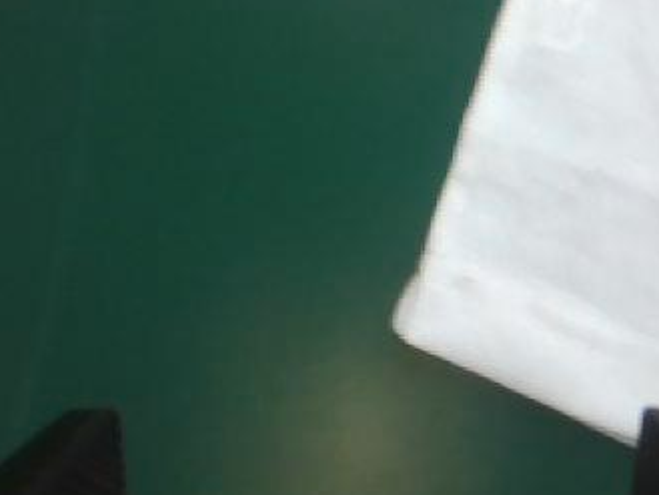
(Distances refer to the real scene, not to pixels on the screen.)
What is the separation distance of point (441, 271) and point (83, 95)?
0.422 feet

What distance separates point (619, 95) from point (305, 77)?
0.283 feet

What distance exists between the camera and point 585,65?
0.797ft

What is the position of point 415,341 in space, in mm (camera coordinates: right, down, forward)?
(22, 24, 251)

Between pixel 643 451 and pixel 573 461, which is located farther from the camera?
pixel 573 461

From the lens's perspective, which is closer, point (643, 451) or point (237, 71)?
point (643, 451)

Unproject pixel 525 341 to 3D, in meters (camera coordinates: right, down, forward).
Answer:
(0.048, 0.023, 0.239)

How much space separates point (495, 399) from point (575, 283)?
0.034 m

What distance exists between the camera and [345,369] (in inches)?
10.21

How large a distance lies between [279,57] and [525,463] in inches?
5.09

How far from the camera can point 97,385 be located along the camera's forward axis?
0.949 ft

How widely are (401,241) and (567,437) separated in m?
0.064

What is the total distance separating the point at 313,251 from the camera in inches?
10.50

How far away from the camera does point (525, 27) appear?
0.823 feet

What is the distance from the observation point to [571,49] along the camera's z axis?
245 mm

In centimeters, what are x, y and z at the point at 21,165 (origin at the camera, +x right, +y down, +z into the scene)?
(-9.5, -2.6, 31.2)

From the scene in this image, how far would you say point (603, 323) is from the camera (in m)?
0.232

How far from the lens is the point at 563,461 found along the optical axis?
23.2 cm

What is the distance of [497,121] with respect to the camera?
0.250 m
